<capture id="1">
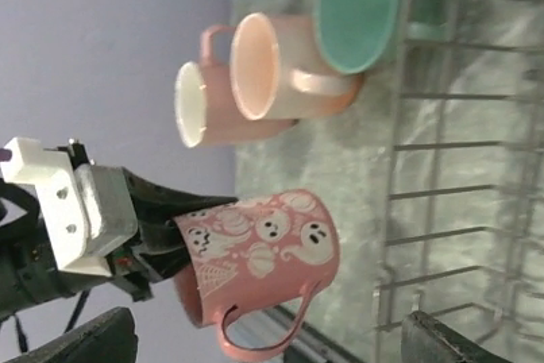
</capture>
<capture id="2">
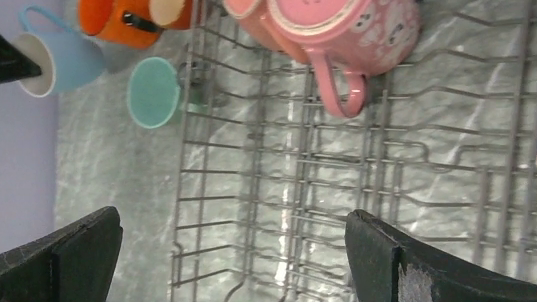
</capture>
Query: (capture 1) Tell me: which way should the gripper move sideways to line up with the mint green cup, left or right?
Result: Right
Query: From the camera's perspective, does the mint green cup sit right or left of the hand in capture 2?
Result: Left
